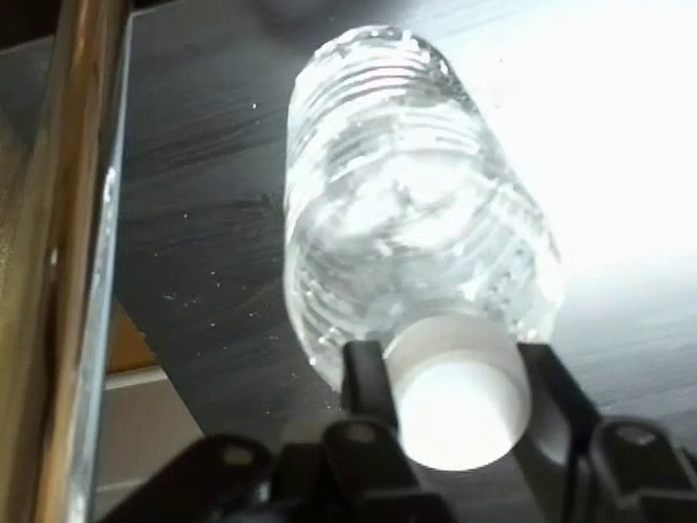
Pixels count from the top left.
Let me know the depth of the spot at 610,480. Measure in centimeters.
11.7 cm.

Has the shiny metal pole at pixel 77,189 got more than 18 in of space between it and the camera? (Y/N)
N.

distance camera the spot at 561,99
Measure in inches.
14.7 in.

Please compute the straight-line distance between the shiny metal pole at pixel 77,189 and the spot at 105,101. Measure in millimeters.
42 mm.

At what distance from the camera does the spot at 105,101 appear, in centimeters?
25.0 cm.

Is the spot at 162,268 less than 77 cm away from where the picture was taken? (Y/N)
Y.

